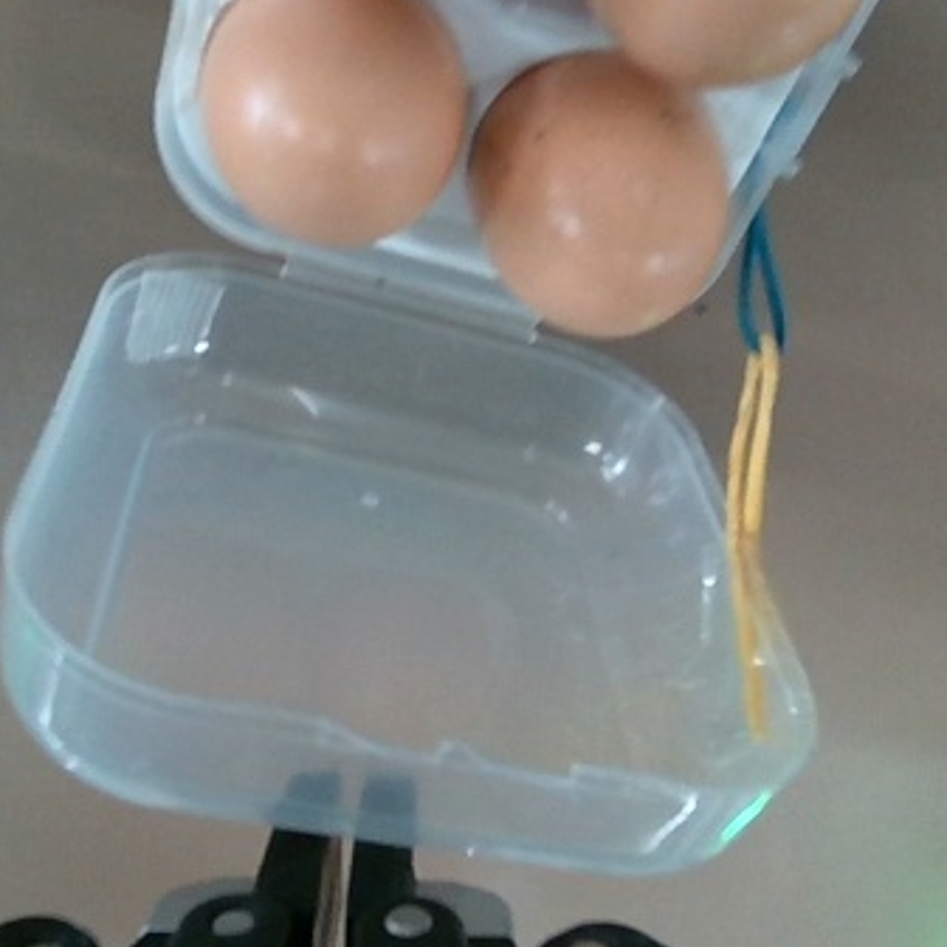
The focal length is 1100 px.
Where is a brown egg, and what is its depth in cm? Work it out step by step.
Location: (336, 108)
Edge pixels: (203, 59), (461, 149)
Size in the image = √((461 − 203)² + (149 − 59)²) = 273 px
Physical size ≈ 4.2 cm
Depth = focal length × physical size ÷ size in the image = 1100 × 4.2 ÷ 273 = 16.9 cm
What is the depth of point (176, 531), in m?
0.18
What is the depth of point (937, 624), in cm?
31.8
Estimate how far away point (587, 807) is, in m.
0.14
